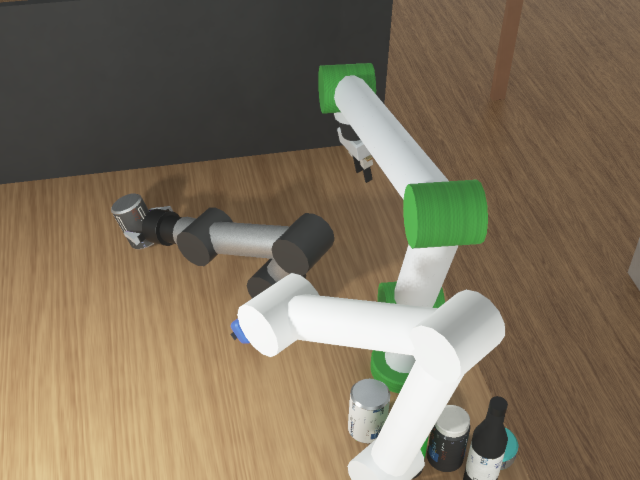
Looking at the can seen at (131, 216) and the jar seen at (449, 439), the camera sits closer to the jar.
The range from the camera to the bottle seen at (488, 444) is 1.56 meters.
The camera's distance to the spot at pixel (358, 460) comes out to 1.52 meters.
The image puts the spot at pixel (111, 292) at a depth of 2.02 meters.
